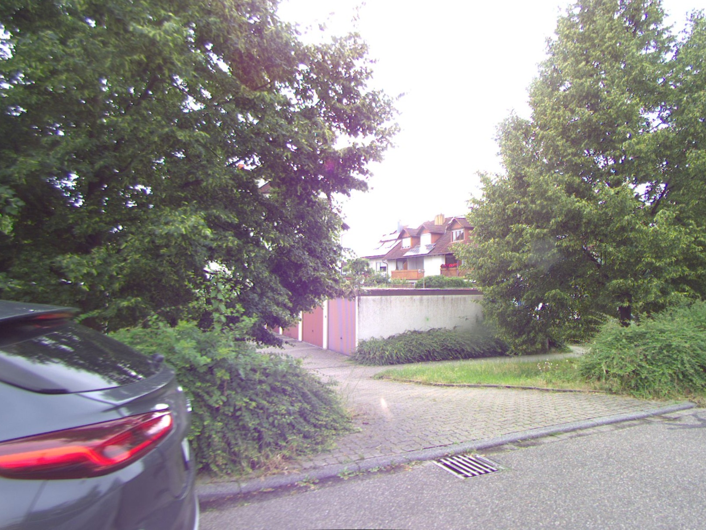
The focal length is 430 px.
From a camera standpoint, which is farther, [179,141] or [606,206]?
[606,206]

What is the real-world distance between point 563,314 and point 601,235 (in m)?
2.54

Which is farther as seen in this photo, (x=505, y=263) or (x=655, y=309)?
(x=505, y=263)

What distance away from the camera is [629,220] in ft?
30.3

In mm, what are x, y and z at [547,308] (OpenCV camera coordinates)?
(5314, 1154, 11763)

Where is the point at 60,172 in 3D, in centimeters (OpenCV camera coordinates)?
(-344, -104, 520)

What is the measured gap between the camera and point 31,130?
556cm

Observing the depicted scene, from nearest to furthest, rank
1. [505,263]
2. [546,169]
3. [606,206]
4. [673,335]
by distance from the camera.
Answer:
[673,335], [606,206], [546,169], [505,263]

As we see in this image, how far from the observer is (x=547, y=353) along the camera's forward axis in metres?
15.2

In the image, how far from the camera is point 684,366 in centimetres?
635

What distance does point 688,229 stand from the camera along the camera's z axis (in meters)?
9.10

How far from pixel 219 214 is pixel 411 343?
11.3 meters

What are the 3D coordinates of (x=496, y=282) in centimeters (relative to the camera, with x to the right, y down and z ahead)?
(393, 45, 1182)

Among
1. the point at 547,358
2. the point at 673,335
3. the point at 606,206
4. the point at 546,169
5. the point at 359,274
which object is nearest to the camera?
the point at 673,335

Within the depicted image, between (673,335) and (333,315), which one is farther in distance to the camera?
(333,315)

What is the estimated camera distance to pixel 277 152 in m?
5.36

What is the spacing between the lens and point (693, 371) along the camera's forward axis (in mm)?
6341

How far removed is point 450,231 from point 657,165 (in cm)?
3822

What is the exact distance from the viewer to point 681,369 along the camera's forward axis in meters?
6.34

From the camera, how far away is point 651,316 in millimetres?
8070

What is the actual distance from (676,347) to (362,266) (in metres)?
42.4

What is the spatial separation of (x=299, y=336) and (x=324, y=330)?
3.08m

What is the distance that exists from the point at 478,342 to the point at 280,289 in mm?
11675
